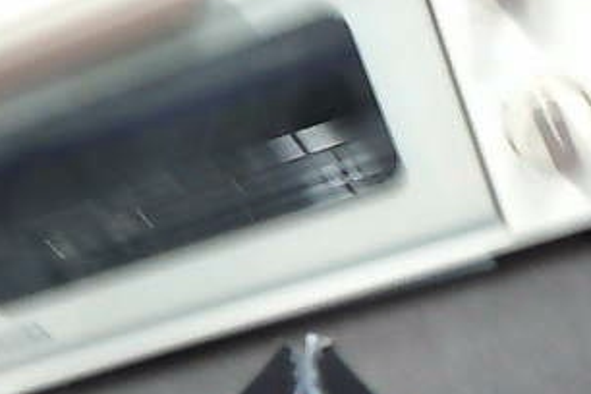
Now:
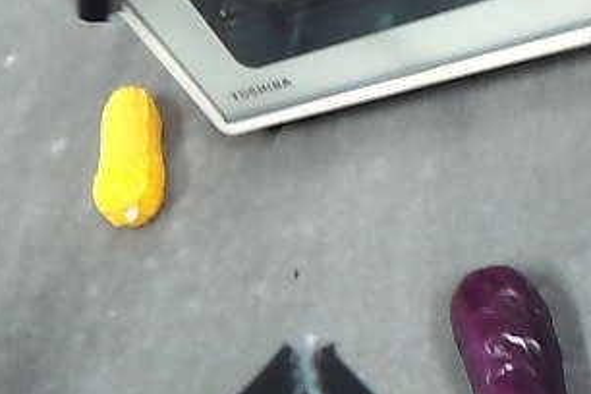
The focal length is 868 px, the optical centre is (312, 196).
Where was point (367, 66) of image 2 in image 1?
[134, 311]
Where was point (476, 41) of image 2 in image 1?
[254, 282]
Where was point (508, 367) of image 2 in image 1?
out of view
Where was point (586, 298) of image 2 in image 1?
out of view
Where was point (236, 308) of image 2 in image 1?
out of view
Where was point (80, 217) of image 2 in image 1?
out of view
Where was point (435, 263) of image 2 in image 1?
out of view
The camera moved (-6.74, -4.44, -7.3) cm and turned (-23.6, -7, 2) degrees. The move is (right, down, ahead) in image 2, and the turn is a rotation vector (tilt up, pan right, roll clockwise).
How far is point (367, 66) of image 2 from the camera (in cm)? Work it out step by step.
Match in image 1: (134, 311)
Lens distortion: small
With the camera's turn undone = (134, 311) rotated by (23.6, 7, -2) degrees = (238, -49)
Shift in x = 238 - 367 = -129 px
Pixels from centre = 238 - 312 = -74 px
Depth = (focal length × move right - pixels from centre × move ahead) / shift = (868 × (-6.74) - (-74) × (-7.3)) / (-129) = (-5850.32 - 540.2) / (-129) = -6390.52 / (-129) = 49.5 cm
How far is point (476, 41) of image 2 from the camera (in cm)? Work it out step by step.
Match in image 1: (254, 282)
Lens distortion: small
With the camera's turn undone = (254, 282) rotated by (23.6, 7, -2) degrees = (358, -85)
Shift in y = -85 - 41 = -126 px
Pixels from centre = -85 - 196 = -281 px
Depth = (focal length × move down - pixels from centre × move ahead) / shift = (868 × (-4.44) - (-281) × (-7.3)) / (-126) = (-3853.92 - 2051.3) / (-126) = -5905.22 / (-126) = 46.9 cm
